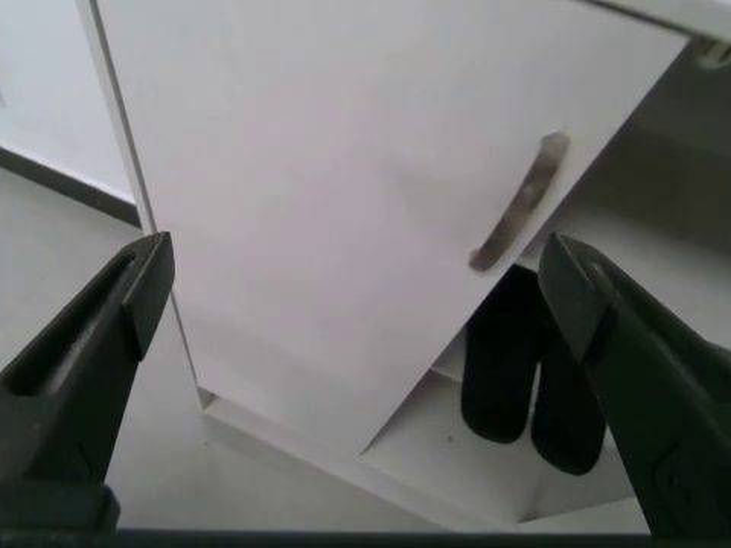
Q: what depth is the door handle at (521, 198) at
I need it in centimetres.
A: 25.2 centimetres
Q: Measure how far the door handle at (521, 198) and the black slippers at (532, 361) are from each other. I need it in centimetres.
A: 39.5 centimetres
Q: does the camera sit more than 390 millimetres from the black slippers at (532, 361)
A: yes
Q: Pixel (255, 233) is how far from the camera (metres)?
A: 0.364 metres
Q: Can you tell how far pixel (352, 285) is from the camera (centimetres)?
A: 37.3 centimetres
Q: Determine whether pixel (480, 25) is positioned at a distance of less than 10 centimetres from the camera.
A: no
